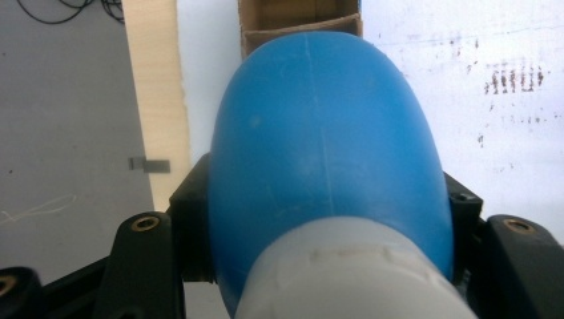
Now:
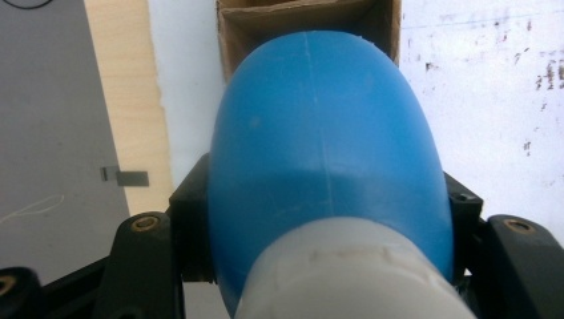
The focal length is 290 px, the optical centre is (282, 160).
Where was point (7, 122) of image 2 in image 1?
[26, 126]
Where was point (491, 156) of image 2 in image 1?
[452, 147]
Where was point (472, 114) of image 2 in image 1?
[436, 113]
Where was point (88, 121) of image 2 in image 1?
[102, 126]
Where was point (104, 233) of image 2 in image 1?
[112, 232]
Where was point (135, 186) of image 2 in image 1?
[158, 173]
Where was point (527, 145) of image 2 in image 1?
[480, 138]
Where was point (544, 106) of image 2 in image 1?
[492, 107]
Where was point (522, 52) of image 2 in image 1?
[472, 64]
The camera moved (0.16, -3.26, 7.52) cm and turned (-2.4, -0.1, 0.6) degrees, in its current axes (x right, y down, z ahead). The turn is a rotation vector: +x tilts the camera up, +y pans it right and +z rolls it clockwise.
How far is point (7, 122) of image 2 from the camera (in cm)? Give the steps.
Same point in image 1: (26, 126)
Lens distortion: small
Without the rotation = (26, 126) rotated by (2.4, 0.1, -0.6) degrees = (25, 116)
Disparity in x = 25 - 7 = 18 px
Pixels from centre = 25 - 282 = -257 px
Depth = (focal length × move right - pixels from centre × move ahead) / disparity = (290 × 0.16 - (-257) × 7.52) / 18 = (46.4 - (-1932.64)) / 18 = 1979.04 / 18 = 109.9 cm
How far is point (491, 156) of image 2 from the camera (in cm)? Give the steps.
Same point in image 1: (452, 147)
Lens distortion: small
Without the rotation = (452, 147) rotated by (2.4, 0.1, -0.6) degrees = (453, 133)
Disparity in x = 453 - 491 = -38 px
Pixels from centre = 453 - 282 = 171 px
Depth = (focal length × move right - pixels from centre × move ahead) / disparity = (290 × 0.16 - 171 × 7.52) / (-38) = (46.4 - 1285.92) / (-38) = -1239.52 / (-38) = 32.6 cm
